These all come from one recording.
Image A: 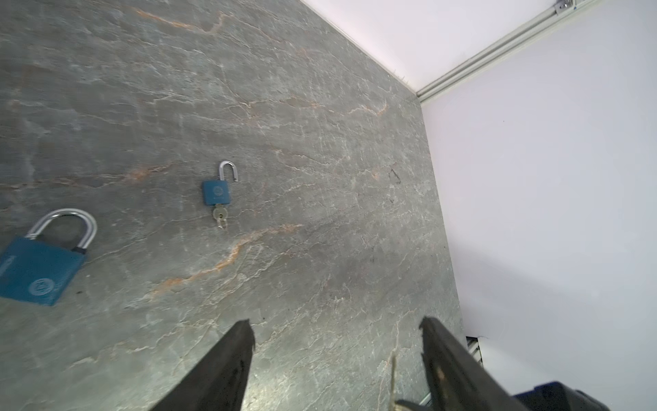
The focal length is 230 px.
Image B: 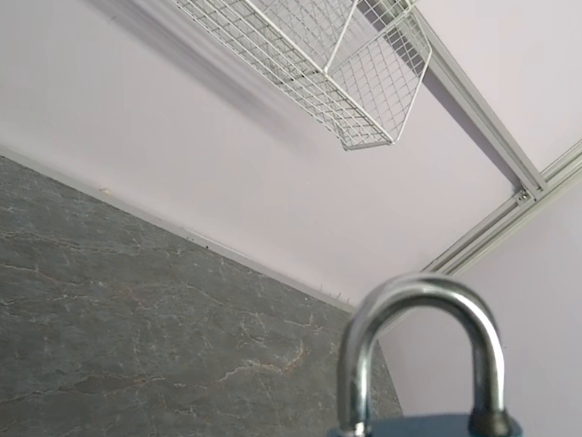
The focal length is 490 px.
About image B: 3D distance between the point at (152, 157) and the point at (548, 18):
20.8 inches
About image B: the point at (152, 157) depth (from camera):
25.5 inches
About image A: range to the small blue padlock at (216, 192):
9.8 inches
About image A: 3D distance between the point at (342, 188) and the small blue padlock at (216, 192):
8.2 inches
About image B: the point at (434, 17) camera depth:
22.0 inches
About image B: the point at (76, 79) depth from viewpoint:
22.6 inches
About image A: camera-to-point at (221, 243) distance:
9.9 inches
